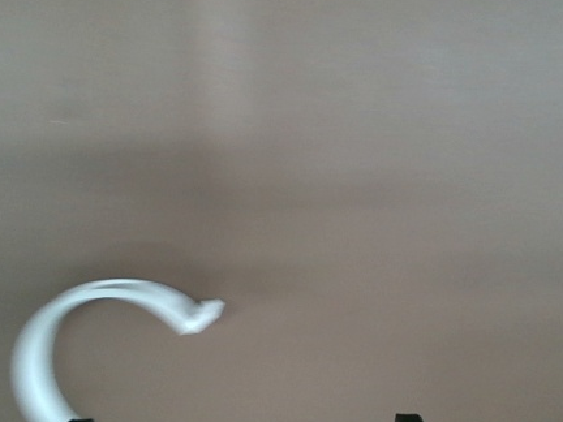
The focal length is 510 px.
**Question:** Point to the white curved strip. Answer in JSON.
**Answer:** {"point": [37, 345]}

